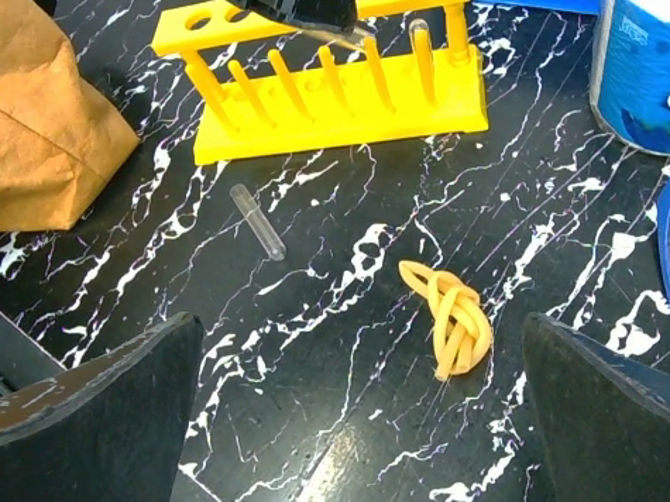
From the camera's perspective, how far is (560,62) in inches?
16.10

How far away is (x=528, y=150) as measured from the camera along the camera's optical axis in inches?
14.92

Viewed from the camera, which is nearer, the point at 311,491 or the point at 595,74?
the point at 311,491

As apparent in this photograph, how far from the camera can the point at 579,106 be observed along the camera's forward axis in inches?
15.14

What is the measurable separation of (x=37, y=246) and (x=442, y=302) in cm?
35.1

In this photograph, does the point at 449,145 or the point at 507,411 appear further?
the point at 449,145

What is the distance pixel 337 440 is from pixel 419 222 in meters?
0.152

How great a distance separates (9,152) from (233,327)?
225mm

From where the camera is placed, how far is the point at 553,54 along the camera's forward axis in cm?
41.5

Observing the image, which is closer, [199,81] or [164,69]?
[199,81]

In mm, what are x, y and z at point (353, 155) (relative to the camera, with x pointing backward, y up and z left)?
(-422, 72, -14)

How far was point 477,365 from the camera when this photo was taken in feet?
1.038

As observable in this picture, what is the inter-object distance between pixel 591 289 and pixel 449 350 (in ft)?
0.310

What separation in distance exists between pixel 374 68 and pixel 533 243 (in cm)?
15.8

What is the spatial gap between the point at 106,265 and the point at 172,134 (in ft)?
0.430

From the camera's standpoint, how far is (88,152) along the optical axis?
1.506ft

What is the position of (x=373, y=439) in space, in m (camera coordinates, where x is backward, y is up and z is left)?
(-0.315, -0.108, -0.022)

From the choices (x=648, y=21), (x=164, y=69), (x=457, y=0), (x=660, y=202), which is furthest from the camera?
(x=164, y=69)

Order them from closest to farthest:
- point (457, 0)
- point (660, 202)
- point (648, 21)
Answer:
1. point (648, 21)
2. point (660, 202)
3. point (457, 0)

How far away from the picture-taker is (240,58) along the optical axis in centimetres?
52.1

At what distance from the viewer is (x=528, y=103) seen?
39.8cm

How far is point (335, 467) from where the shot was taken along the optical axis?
313 mm

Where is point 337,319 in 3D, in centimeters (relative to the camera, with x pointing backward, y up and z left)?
(-35.9, -4.4, -0.2)
